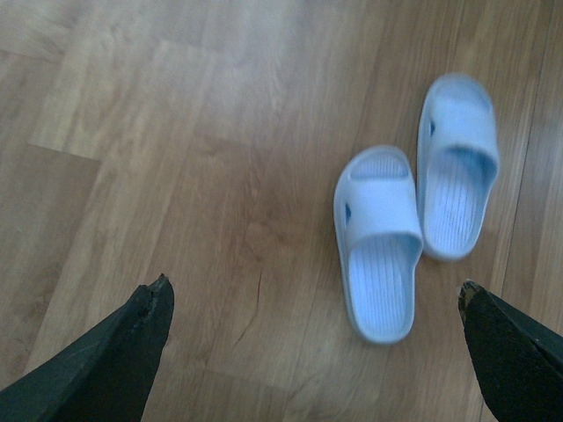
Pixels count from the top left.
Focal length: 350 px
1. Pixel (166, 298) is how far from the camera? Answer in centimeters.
roughly 9.5 cm
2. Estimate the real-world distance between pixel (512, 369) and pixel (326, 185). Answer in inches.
roughly 15.5 in
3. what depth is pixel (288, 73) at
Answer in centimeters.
roughly 48.9 cm
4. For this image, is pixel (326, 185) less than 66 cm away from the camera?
yes
